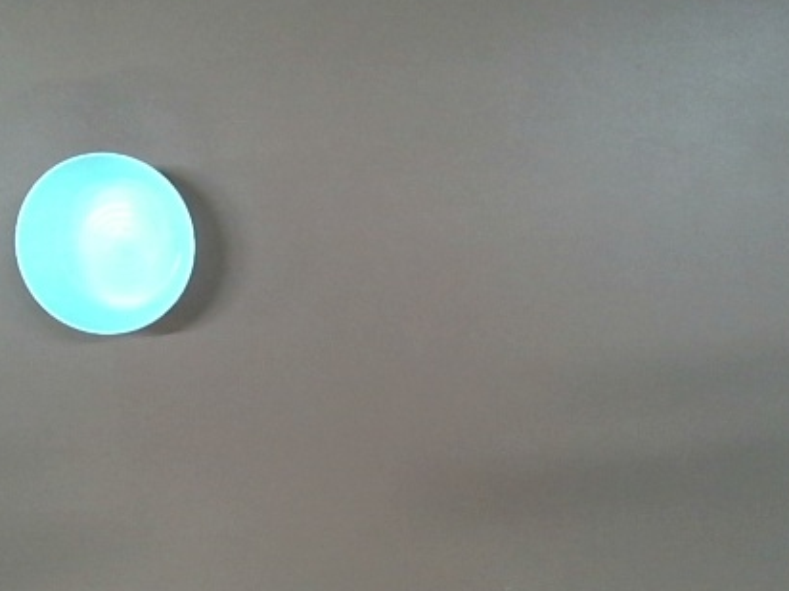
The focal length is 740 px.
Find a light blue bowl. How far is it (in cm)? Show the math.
Location: (104, 222)
Endpoints: (105, 153), (105, 333)
Apparent size = 333 - 153 = 180 px
Real size ≈ 12.1 cm
Distance = focal length × real size / apparent size = 740 × 12.1 / 180 = 49.7 cm
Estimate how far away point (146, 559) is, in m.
0.564
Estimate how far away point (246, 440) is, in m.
0.549
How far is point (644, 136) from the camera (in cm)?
50.9
